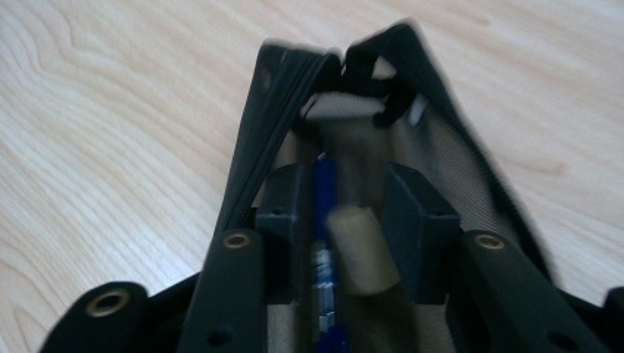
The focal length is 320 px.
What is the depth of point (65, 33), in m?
0.22
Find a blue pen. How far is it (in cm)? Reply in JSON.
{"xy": [324, 163], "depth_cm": 16.1}
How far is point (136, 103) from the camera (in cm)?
19.5
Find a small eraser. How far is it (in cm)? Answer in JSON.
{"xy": [362, 253], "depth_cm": 12.6}
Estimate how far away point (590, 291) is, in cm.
13.4
